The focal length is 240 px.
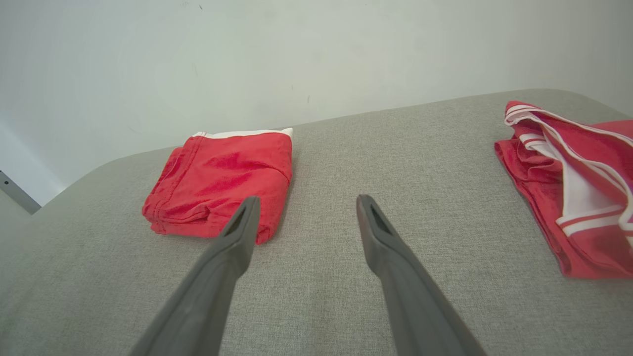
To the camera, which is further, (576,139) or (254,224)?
(576,139)

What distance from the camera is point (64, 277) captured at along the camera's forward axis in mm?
275

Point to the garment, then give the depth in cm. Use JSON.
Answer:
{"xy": [222, 180], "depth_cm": 27.3}

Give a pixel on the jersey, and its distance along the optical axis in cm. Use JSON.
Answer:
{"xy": [578, 183], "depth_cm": 17.4}

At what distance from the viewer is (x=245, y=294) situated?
0.204m

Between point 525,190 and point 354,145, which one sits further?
point 354,145

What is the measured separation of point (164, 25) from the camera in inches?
21.54

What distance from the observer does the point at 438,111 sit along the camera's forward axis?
37.2 cm

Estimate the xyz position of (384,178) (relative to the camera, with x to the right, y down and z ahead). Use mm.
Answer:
(75, -19, 264)

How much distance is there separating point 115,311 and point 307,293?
194 millimetres

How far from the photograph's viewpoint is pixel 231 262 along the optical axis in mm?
79

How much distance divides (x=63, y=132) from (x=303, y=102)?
85.3 centimetres

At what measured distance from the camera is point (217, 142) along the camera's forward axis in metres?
0.327

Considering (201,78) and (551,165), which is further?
(201,78)

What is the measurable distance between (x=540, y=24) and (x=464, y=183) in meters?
0.485

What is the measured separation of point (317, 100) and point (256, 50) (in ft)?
0.587

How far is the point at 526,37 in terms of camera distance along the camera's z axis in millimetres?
460

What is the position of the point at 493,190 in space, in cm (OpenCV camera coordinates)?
(16.4, -0.5, 22.0)

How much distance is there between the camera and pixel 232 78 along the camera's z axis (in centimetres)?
60.4
